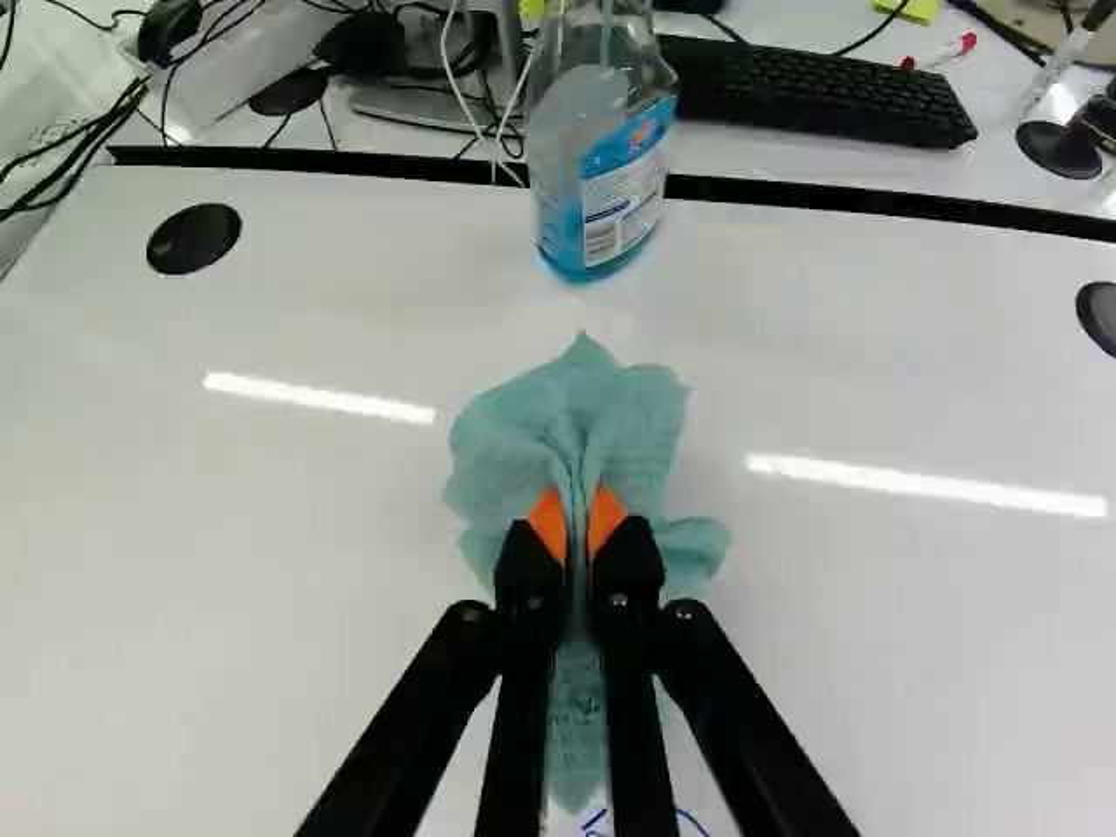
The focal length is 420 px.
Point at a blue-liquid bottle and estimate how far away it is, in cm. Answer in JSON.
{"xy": [602, 82], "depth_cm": 23.8}
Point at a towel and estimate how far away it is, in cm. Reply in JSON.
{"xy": [583, 419], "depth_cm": 15.8}
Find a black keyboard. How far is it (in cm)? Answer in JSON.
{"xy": [729, 82], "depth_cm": 39.9}
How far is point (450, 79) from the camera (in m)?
0.371
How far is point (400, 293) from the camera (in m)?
0.352
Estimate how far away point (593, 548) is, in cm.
12.5
